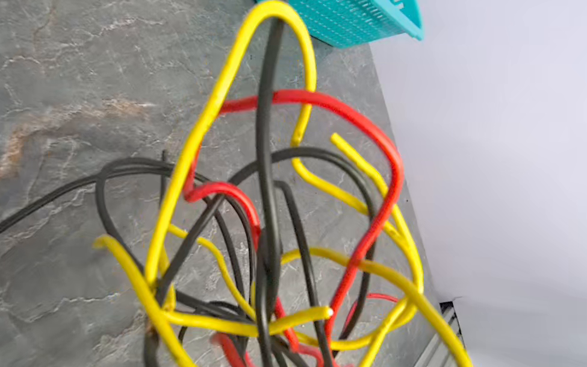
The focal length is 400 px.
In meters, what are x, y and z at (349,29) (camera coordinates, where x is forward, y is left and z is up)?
(0.504, -0.063, 0.166)

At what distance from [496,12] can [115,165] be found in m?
0.653

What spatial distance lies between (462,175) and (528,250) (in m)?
0.151

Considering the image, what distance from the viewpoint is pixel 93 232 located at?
0.687 ft

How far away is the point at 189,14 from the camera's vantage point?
0.331m

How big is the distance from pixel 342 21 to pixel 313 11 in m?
0.055

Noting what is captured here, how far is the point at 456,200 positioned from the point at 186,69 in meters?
0.551

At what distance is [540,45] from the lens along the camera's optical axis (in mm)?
654

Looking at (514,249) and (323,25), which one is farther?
(514,249)

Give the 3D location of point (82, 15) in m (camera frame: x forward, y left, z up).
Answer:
(0.244, 0.126, 0.092)

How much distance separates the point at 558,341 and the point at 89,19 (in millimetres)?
764

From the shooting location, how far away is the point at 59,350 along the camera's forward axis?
0.581 ft

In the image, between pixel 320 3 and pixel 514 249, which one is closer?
pixel 320 3

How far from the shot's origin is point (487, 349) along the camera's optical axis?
709 mm

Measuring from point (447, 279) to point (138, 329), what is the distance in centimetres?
63.2

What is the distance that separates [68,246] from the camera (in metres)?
0.196

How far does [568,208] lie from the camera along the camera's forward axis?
25.38 inches

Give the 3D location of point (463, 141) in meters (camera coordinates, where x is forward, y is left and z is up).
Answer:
(0.704, -0.279, 0.061)

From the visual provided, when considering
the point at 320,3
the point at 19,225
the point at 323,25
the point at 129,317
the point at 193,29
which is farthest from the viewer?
the point at 323,25

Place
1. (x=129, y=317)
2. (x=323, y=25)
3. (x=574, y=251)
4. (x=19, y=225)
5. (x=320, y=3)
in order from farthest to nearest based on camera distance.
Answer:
1. (x=574, y=251)
2. (x=323, y=25)
3. (x=320, y=3)
4. (x=129, y=317)
5. (x=19, y=225)

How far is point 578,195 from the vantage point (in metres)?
0.638

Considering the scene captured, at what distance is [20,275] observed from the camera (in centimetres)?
17.4

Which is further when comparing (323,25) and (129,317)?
(323,25)
